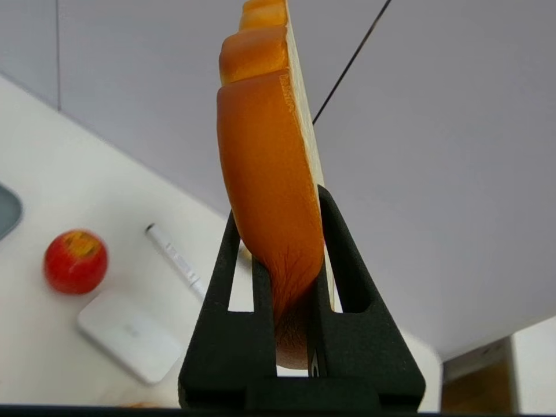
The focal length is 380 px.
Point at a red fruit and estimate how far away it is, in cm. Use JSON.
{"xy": [75, 261], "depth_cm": 44.9}
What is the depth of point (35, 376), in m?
0.421
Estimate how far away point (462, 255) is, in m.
0.504
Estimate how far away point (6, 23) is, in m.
0.598
